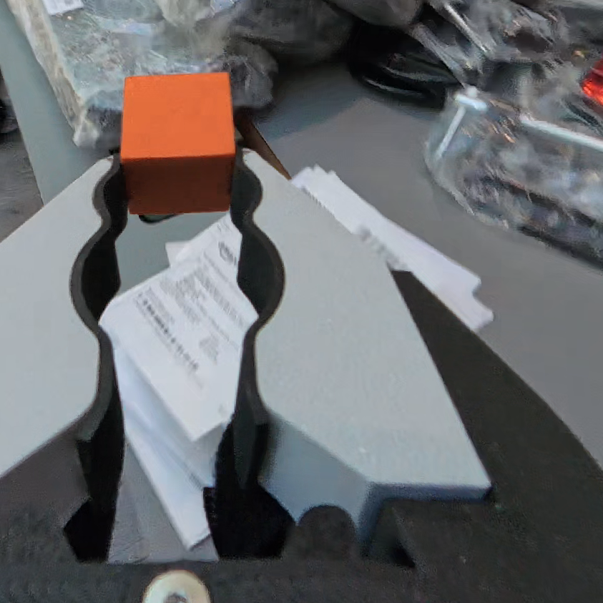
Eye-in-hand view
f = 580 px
Question: How far is the surface at x=79, y=438 from me, looking through this camera?
Answer: About 6.9 centimetres from the camera.

Question: Tell me if the surface at x=66, y=261 is beyond 4.7 centimetres from the camera. Write 1 for yes and 0 for no.
Answer: 1

Question: Camera distance of the surface at x=239, y=390?
Answer: Approximately 8.1 centimetres.

Question: Which object has the greater depth, the surface at x=29, y=433 or the surface at x=460, y=198?
Answer: The surface at x=460, y=198.

Question: Say how far the surface at x=407, y=195 is from the surface at x=66, y=261.
Answer: Looks like 36.1 centimetres.

Question: closest to cam between the surface at x=407, y=195 and the surface at x=581, y=579?
Answer: That would be the surface at x=581, y=579.

Question: Work out how far the surface at x=29, y=433 is from the surface at x=460, y=198.
Answer: Around 38.8 centimetres, point to point.

